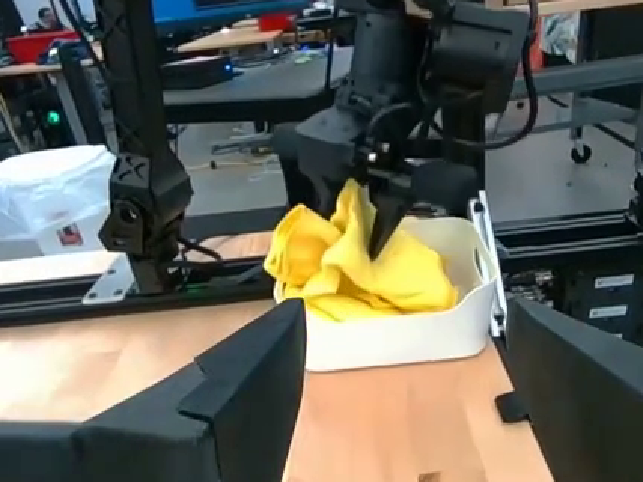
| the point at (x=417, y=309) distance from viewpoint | 0.4 meters |
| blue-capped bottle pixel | Not in view |
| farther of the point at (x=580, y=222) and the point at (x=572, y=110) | The point at (x=572, y=110) |
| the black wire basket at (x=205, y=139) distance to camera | Not visible |
